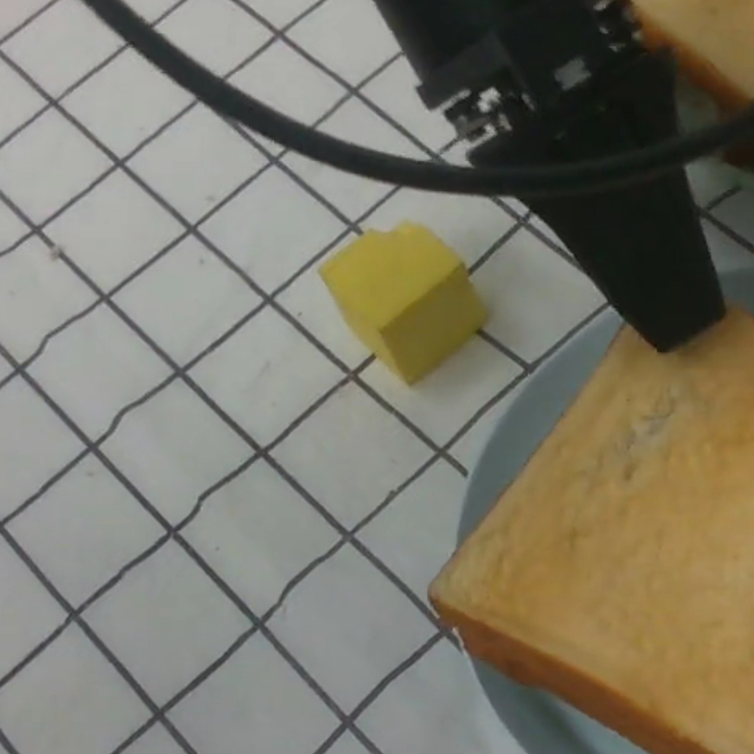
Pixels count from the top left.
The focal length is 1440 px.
Q: How wide do my fingers need to spread to hold the yellow cube?
A. 19 mm B. 9 mm C. 40 mm D. 81 mm
A: C
